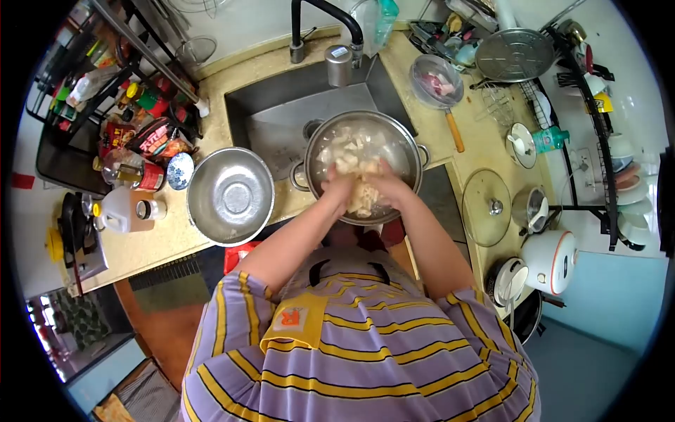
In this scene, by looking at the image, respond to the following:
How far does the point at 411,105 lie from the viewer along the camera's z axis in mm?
647

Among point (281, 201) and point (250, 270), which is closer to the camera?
point (250, 270)

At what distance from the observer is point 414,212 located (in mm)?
419

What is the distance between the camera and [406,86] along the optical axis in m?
0.64

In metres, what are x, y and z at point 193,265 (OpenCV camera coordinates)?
(-1.112, 0.475, 1.274)

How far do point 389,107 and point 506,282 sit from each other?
781 millimetres

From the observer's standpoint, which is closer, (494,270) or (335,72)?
(335,72)

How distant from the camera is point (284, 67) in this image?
1.933 feet

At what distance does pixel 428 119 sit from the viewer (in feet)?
2.12

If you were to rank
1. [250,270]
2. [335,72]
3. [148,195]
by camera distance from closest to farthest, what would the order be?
[250,270], [335,72], [148,195]

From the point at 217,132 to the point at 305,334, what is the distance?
61.8 cm

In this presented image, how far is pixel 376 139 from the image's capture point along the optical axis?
23.13 inches

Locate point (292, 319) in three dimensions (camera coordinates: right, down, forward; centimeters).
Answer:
(-6.1, 14.0, 22.6)

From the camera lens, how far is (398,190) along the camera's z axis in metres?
0.46

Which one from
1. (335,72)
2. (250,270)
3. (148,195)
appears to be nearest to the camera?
(250,270)

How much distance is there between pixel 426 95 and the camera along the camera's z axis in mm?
584

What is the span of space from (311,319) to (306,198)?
393 mm

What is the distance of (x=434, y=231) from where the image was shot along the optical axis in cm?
37.9

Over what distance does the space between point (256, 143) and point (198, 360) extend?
31.33 inches

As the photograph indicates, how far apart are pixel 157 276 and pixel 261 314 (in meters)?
1.76

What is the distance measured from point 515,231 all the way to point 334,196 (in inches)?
31.24

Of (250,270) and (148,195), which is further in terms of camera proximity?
(148,195)

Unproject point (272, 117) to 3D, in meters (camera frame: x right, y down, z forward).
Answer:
(-0.288, -0.336, 0.793)
